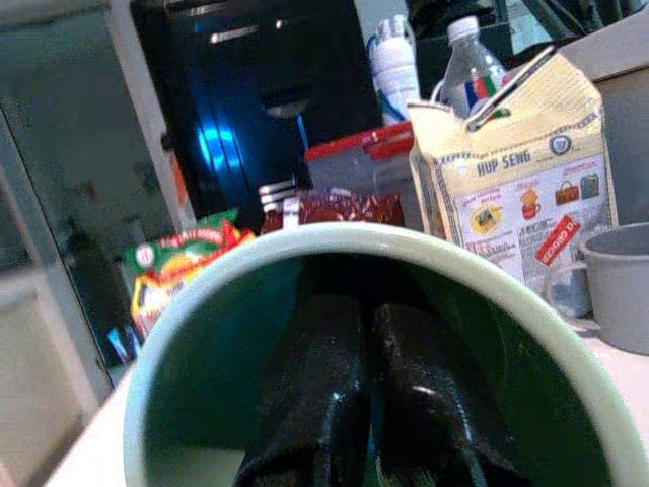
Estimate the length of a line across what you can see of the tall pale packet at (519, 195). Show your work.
Real size ≈ 19.2 cm
Opposite edges: (497, 92), (540, 289)
Apparent size = sqrt((540 - 497)^2 + (289 - 92)^2) = 202 px
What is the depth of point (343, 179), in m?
0.50
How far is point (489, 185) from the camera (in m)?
0.34
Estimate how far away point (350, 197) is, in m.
0.44
